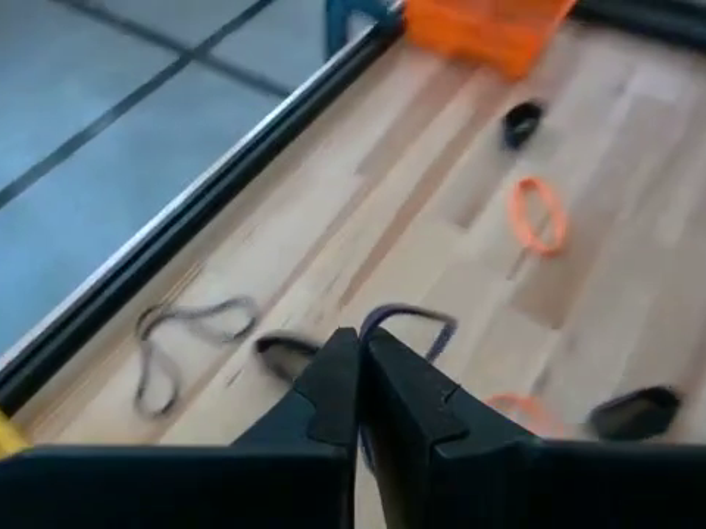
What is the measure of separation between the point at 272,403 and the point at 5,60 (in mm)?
2512

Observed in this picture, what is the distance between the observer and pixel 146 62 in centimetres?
200.7

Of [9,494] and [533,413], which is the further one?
[533,413]

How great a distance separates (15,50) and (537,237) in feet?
8.483

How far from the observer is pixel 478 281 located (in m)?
0.363

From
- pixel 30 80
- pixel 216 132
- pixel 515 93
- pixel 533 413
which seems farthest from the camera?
pixel 30 80

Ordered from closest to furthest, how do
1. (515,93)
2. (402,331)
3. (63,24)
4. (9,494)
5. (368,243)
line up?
(9,494) → (402,331) → (368,243) → (515,93) → (63,24)

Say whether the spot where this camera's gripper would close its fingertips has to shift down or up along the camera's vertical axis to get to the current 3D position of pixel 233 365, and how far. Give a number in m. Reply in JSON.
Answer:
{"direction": "down", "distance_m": 0.050}

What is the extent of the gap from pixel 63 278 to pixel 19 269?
0.162m

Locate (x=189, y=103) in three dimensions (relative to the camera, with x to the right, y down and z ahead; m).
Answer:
(-0.650, -0.637, 1.842)

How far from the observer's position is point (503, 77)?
1.627 ft

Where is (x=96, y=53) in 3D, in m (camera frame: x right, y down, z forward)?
(-1.151, -0.947, 2.051)

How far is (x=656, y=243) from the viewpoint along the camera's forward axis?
1.249ft

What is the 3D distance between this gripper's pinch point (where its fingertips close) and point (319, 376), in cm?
3.3

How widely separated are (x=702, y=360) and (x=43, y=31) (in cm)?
277.2

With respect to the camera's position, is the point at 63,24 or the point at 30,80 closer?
the point at 30,80

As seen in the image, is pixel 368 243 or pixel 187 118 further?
pixel 187 118

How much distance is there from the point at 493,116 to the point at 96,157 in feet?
5.396

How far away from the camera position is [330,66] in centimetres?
48.7

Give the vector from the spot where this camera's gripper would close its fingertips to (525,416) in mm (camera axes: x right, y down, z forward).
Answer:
(106, 76, 197)

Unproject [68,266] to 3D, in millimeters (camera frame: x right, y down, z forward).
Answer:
(-886, 7, 1416)

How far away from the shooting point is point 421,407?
0.069 m

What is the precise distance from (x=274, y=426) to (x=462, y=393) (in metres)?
0.030

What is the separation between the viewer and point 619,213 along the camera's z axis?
0.398 meters

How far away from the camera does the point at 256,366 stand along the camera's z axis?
1.066 feet

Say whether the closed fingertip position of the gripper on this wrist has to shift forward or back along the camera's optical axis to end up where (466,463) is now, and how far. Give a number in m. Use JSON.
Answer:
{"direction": "back", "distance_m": 0.058}

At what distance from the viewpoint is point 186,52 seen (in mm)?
2041
